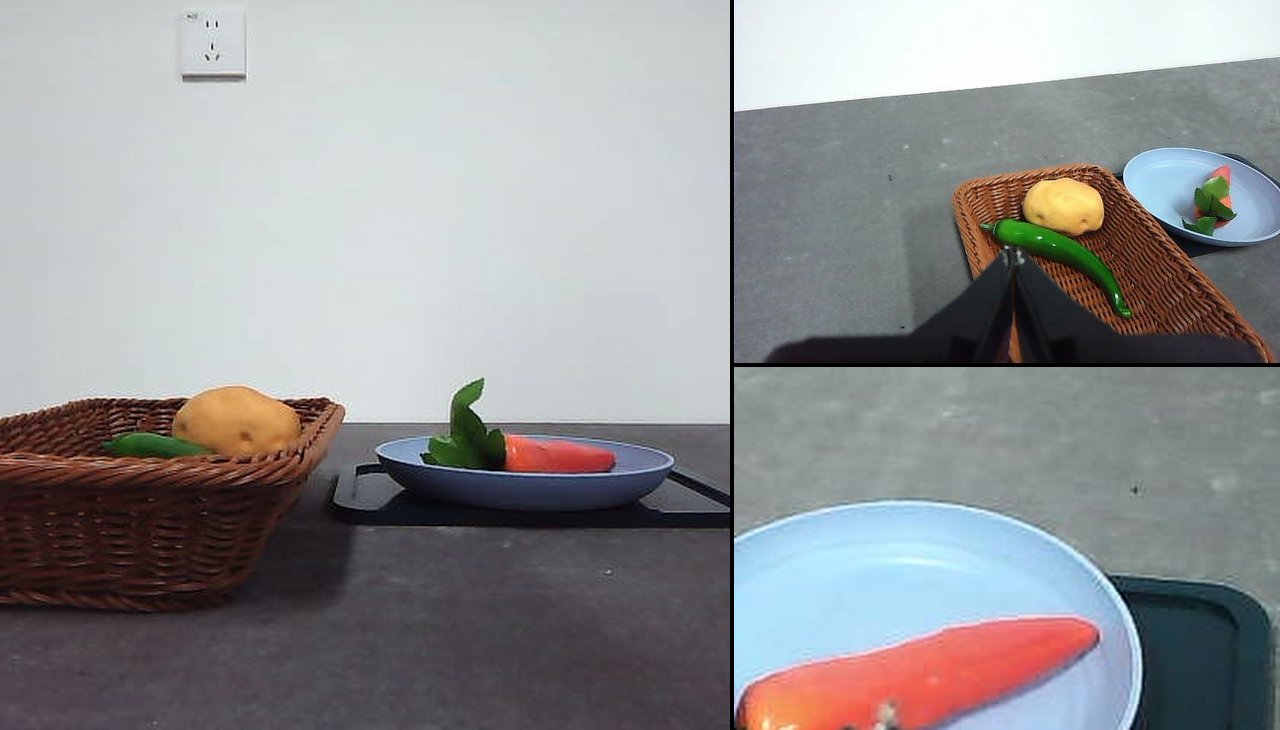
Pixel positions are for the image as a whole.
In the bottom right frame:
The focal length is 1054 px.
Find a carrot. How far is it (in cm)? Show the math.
Position in the image: (908, 682)
Edges: (904, 643), (937, 723)
Size in the image = √((937 - 904)² + (723 - 643)²) = 87 px
Real size ≈ 3.0 cm
Distance = focal length × real size / size in the image = 1054 × 3.0 / 87 = 36.3 cm
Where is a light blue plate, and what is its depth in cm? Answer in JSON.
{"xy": [875, 569], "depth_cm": 45.5}
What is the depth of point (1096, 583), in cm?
40.6
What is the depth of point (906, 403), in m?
0.589
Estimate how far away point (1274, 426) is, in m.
0.526
